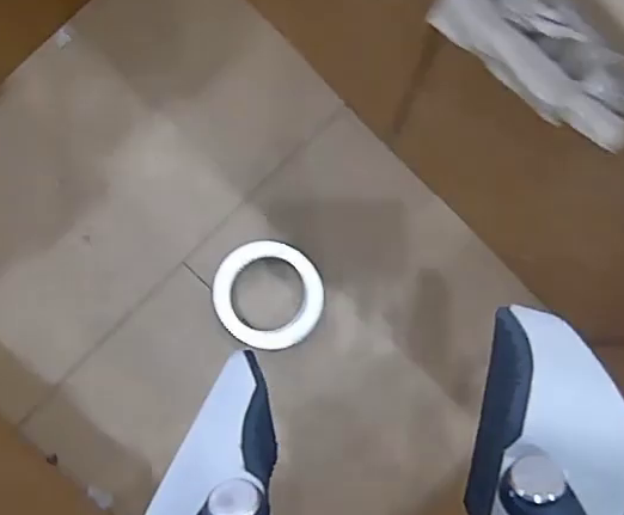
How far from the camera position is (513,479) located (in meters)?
0.076

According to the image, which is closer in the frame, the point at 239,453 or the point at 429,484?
the point at 239,453

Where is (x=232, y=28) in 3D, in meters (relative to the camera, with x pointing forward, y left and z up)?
(0.308, 0.041, 0.110)

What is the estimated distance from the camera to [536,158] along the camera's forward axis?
19.5 cm

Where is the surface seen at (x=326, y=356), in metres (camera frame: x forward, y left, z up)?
(0.284, -0.005, -0.053)

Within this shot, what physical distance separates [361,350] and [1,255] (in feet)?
0.577

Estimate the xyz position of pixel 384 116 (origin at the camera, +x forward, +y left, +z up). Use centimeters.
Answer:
(27.4, -3.1, 6.1)

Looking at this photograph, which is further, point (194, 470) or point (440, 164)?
point (440, 164)

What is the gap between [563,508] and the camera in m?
0.072

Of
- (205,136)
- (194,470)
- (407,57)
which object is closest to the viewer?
(194,470)

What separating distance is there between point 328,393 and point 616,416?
0.206m

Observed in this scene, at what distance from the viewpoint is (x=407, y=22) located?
0.197 meters

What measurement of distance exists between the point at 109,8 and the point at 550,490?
1.016ft

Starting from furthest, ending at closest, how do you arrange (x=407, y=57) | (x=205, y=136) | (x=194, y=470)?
(x=205, y=136), (x=407, y=57), (x=194, y=470)

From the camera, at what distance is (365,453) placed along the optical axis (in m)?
0.277

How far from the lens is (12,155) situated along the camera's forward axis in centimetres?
30.1

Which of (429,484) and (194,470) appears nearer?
(194,470)

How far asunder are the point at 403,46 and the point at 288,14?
0.289ft

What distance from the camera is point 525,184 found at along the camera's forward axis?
213mm

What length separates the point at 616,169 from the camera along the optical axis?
0.532 feet

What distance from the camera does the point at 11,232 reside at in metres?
0.297

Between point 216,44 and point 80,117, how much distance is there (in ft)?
0.244

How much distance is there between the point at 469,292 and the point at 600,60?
0.166 meters
